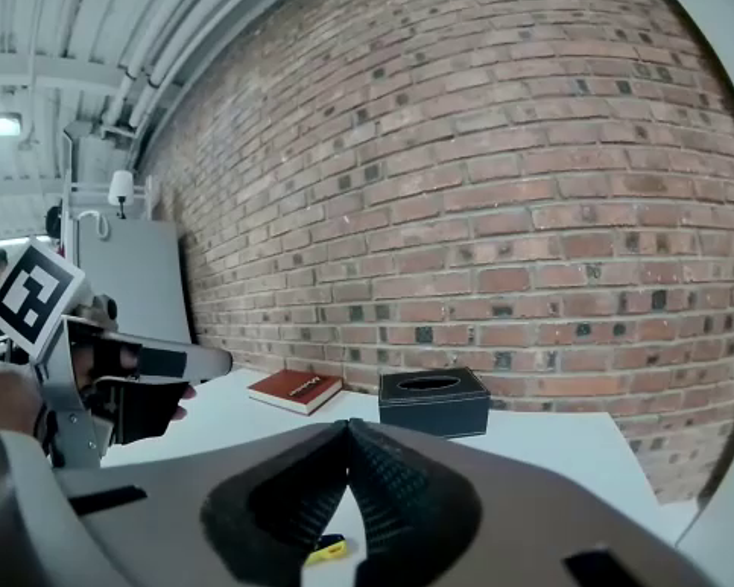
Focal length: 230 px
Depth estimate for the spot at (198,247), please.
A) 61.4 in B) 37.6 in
B
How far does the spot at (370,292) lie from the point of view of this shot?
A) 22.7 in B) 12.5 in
A
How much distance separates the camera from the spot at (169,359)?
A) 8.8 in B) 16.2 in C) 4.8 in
C
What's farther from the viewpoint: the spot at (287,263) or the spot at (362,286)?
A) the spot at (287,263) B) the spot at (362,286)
A
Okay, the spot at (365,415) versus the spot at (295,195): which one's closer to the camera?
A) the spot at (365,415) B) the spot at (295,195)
A
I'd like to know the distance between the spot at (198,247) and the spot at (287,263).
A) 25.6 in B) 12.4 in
A
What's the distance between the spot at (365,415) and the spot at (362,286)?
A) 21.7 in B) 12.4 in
B
